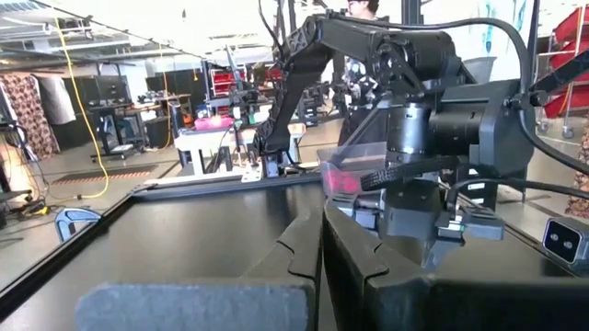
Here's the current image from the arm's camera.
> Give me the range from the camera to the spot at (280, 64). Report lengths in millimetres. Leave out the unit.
522
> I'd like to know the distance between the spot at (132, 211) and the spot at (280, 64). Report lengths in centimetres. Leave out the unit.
47.4
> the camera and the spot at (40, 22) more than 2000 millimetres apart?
Yes
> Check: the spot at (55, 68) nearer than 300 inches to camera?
Yes
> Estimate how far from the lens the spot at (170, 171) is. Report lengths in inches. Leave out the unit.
140.9
